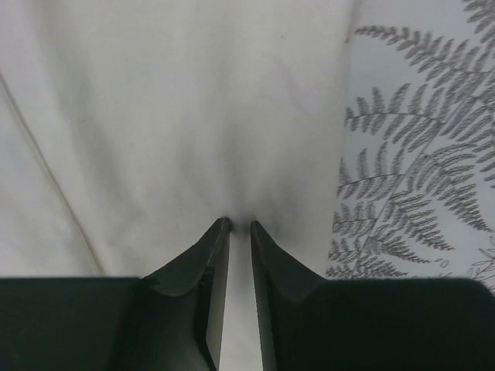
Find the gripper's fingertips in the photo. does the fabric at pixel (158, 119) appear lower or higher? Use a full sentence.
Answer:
In the photo, the fabric at pixel (158, 119) appears higher than the gripper's fingertips.
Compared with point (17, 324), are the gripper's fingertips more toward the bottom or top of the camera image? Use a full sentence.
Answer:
The gripper's fingertips are closer to the top edge than point (17, 324).
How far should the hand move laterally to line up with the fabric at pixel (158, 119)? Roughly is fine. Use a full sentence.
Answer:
In the left-right direction, the fabric at pixel (158, 119) is displaced from the claw by 3 cm to the left.
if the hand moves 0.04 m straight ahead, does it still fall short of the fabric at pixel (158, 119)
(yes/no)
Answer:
No.
